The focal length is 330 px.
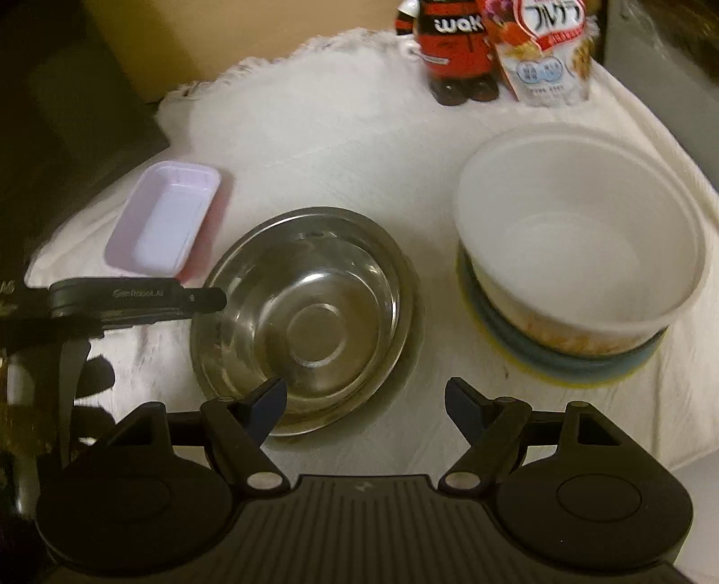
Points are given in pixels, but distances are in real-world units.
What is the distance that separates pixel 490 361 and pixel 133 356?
1.199 ft

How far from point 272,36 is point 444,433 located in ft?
1.763

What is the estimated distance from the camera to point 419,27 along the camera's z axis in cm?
28.3

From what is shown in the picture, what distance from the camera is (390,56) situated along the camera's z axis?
0.381 m

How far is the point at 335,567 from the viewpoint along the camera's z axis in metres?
0.037

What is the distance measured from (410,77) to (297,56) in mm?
166

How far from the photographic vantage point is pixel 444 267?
27.6 cm

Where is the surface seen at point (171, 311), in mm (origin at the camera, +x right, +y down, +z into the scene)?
(-124, 3, 192)

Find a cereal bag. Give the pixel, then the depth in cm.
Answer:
(548,54), 25.9 cm

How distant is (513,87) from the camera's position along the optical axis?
324mm

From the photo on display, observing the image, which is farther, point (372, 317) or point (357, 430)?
point (372, 317)

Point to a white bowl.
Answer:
(579, 251)

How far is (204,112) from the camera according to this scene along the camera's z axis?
1.288 feet

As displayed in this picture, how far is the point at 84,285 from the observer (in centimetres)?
13.6

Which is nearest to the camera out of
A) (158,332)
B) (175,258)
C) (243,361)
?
(243,361)

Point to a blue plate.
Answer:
[561,358]

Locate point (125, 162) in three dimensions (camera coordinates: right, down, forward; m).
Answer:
(-0.352, -0.214, 0.369)

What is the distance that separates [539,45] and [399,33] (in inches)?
6.53

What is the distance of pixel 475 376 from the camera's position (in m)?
0.231

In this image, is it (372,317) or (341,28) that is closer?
(372,317)
